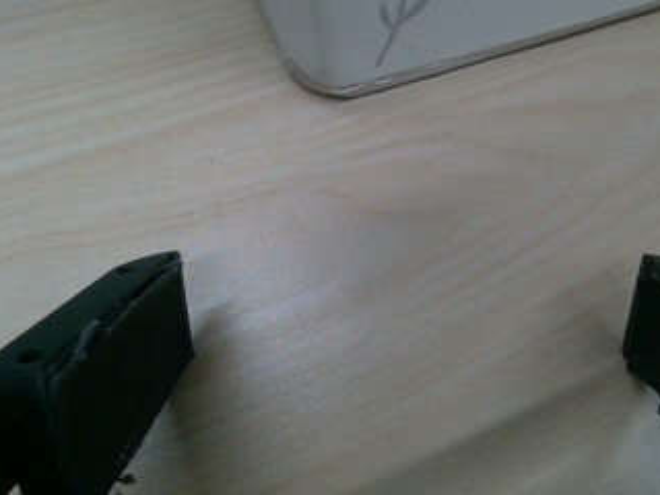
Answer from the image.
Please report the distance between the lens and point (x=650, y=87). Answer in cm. It's about 14.1 centimeters away.
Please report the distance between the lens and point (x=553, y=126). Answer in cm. It's about 13.6 centimeters away.
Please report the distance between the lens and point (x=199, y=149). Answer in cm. It's about 13.8 centimeters away.
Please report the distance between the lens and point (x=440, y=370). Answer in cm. It's about 10.6 centimeters away.
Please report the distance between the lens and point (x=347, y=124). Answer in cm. It's about 14.0 centimeters away.
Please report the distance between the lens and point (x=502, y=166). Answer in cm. It's about 13.0 centimeters away.
